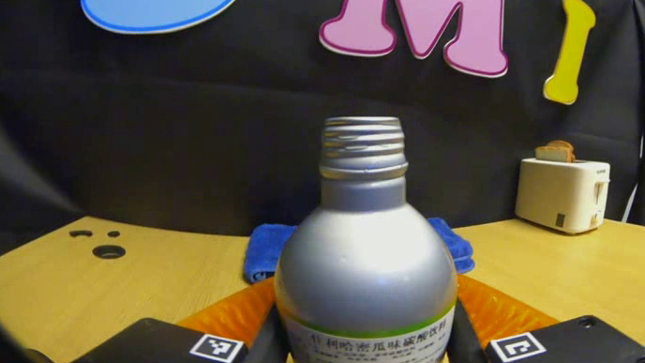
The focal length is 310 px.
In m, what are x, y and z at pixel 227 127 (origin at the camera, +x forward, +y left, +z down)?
(0.406, 0.138, -0.083)

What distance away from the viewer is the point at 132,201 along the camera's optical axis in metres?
0.430

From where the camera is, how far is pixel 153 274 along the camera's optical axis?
32.8cm

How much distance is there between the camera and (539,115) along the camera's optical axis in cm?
48.3

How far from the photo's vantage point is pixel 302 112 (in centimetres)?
41.4

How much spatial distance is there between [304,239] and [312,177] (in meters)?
0.361

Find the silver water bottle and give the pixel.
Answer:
(365, 260)

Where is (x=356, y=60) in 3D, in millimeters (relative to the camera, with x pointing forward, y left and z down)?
(392, -46, -195)

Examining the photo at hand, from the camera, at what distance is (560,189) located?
17.43 inches

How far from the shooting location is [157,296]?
283mm

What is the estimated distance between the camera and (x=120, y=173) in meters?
0.406

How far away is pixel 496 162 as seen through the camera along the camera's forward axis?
0.509 meters

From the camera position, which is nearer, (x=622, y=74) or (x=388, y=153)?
(x=388, y=153)

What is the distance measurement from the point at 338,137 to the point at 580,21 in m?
0.755

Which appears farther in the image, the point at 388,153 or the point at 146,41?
the point at 146,41

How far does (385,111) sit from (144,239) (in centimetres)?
45.0

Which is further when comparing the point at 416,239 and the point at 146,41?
the point at 146,41

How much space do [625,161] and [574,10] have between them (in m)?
0.481
